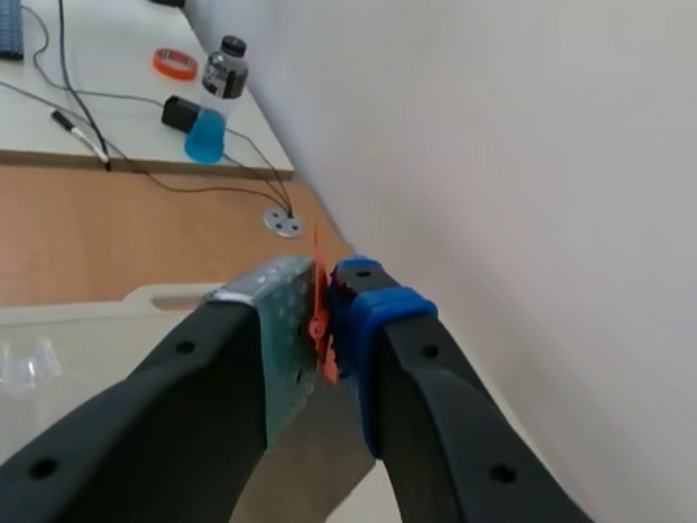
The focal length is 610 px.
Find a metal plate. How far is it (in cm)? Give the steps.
Position in the image: (287, 225)
Edge pixels: (263, 215), (302, 232)
Size in pixels = √((302 − 263)² + (232 − 215)²) = 43 px
Actual size ≈ 7.2 cm
Distance from the camera = focal length × actual size / size in pixels = 610 × 7.2 / 43 = 102.1 cm
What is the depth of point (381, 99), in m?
0.995
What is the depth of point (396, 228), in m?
0.980
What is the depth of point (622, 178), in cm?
66.6
